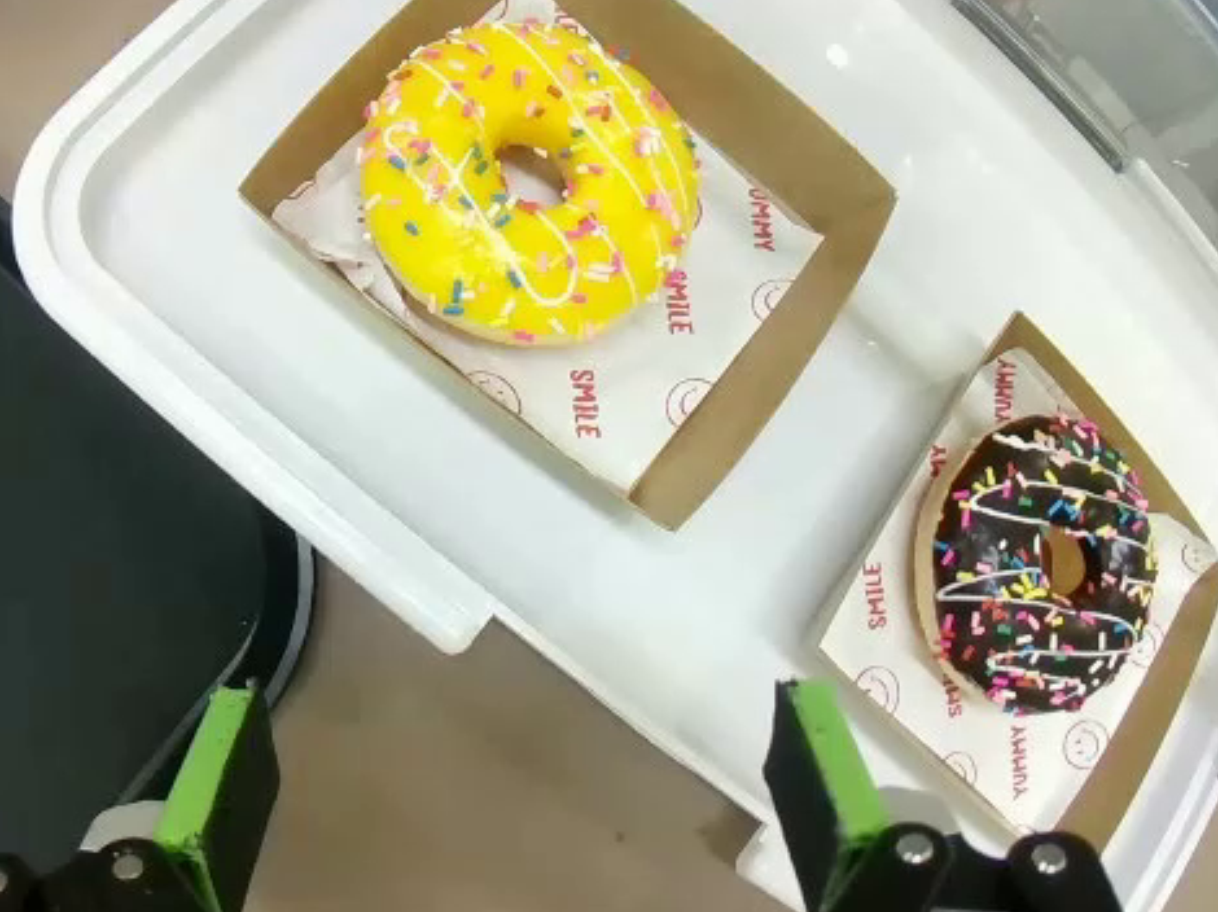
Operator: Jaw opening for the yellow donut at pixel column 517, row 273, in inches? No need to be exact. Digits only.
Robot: 3
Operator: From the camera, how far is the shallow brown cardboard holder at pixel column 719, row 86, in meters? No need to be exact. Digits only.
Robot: 0.26
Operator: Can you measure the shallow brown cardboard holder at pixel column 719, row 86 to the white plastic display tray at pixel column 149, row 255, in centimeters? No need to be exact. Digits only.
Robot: 17
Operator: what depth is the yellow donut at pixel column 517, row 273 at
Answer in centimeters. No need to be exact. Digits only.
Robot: 23
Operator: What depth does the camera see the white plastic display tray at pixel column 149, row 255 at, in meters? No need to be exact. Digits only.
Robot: 0.24
